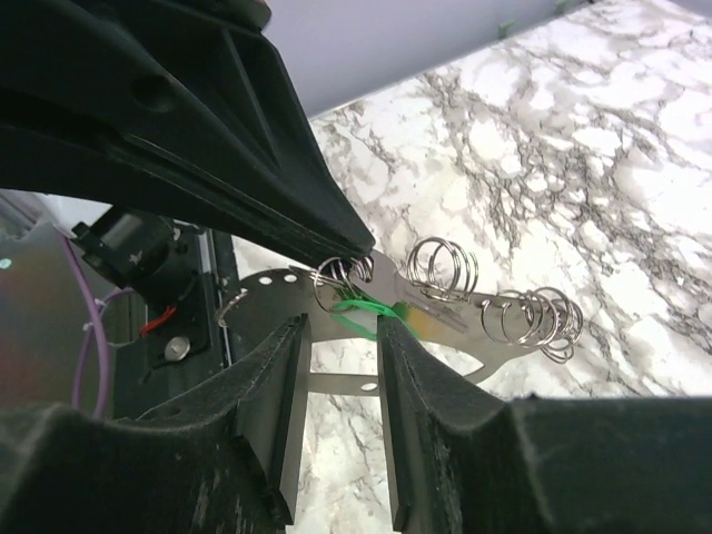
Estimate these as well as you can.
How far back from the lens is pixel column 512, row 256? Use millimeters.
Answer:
446 mm
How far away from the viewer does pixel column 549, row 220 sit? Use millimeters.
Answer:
460 mm
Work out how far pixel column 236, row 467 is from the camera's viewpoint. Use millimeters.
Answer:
69 mm
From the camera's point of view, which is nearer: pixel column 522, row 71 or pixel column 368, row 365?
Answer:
pixel column 368, row 365
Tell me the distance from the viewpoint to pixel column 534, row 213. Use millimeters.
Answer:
470 mm
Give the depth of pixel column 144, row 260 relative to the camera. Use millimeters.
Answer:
435 mm
